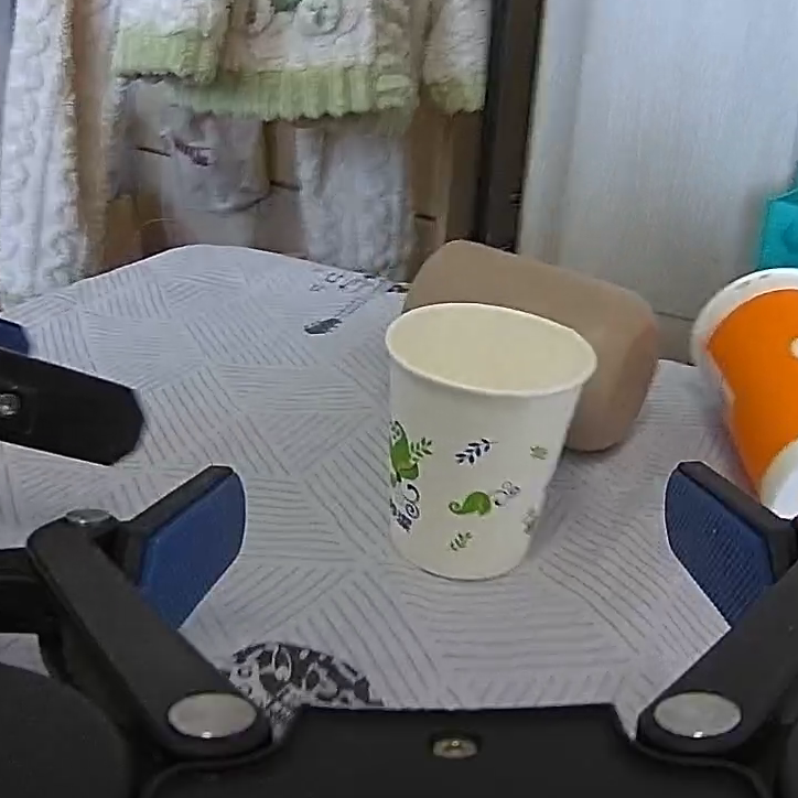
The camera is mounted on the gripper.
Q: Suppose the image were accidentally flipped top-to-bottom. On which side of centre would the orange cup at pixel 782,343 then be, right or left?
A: right
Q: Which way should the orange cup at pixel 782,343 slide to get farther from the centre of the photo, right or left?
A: right
